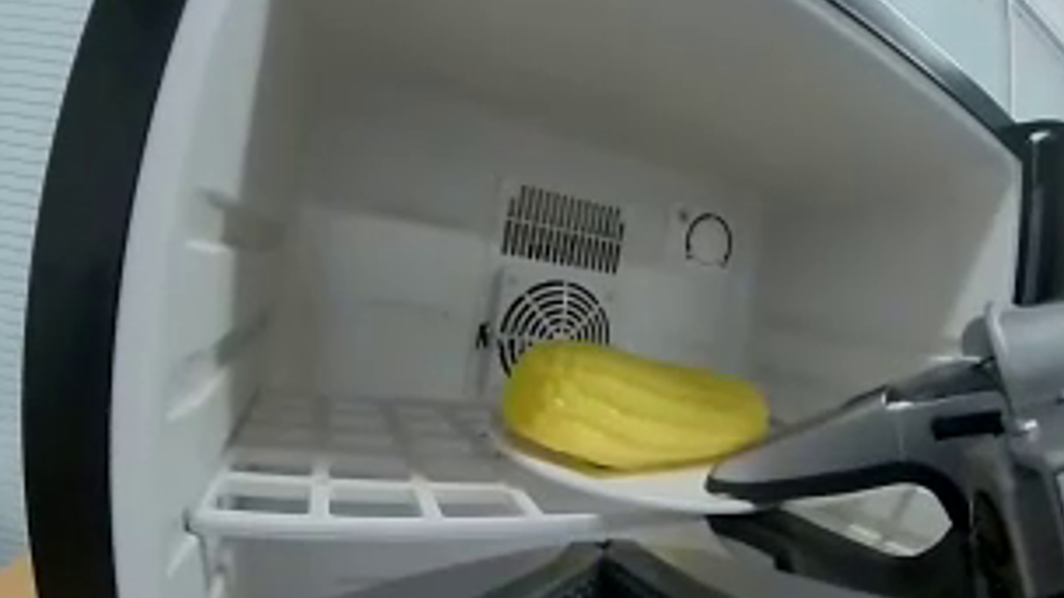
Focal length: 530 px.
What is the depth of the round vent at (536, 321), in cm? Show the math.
True size ≈ 7.0 cm
Edges: (499, 333), (600, 303)
Size in pixels = √((600 − 499)² + (333 − 303)²) = 105 px
Depth = focal length × true size ÷ size in pixels = 530 × 7.0 ÷ 105 = 35.3 cm
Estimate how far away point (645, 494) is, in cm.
18.1
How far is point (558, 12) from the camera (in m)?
0.18
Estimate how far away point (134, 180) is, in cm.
8.2
